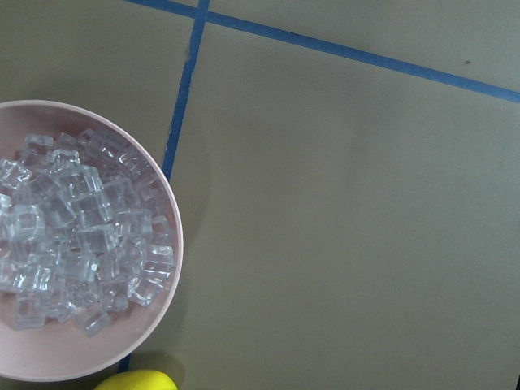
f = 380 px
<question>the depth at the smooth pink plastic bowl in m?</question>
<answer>0.300</answer>
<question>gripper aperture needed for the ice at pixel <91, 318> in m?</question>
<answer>0.026</answer>
